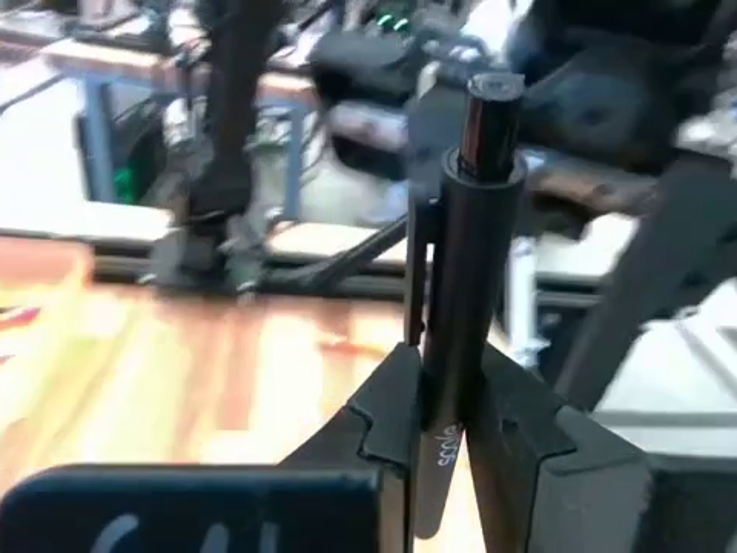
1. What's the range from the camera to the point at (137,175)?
1826 mm
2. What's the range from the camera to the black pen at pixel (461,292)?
77 mm
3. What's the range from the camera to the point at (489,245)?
71 mm
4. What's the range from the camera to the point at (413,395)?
80 mm
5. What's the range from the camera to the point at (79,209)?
719 mm
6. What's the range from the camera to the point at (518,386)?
81 mm
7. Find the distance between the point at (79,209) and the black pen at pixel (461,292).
773 mm
